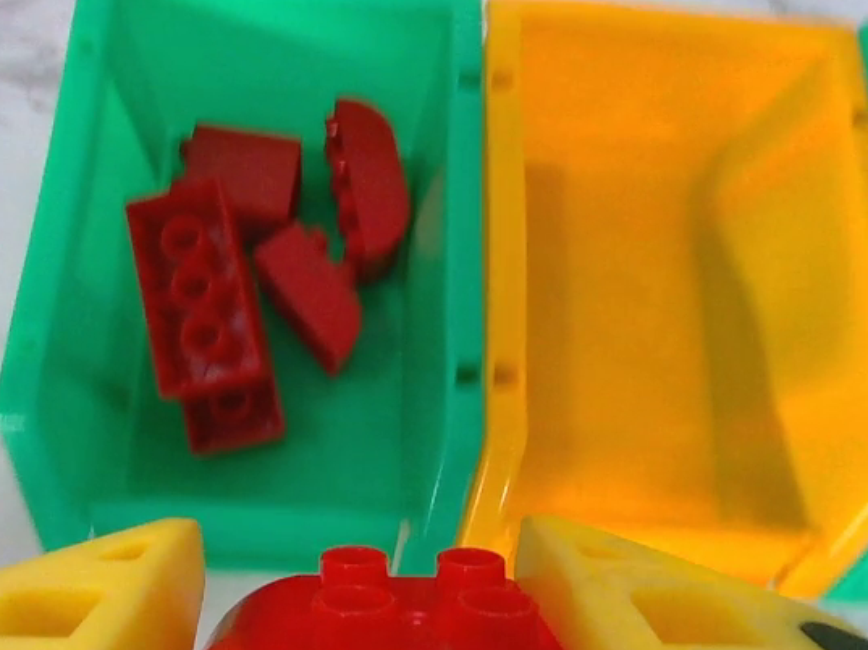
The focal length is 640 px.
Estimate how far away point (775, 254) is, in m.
0.220
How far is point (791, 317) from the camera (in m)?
0.212
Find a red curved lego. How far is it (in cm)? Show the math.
Pixel: (311, 291)
Edges: (275, 236), (351, 351)
Size in pixels = √((351 − 275)² + (351 − 236)²) = 138 px
True size ≈ 4.7 cm
Depth = focal length × true size ÷ size in pixels = 640 × 4.7 ÷ 138 = 21.8 cm
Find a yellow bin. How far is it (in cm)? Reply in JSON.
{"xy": [678, 382], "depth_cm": 24.6}
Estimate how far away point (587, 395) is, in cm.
24.1
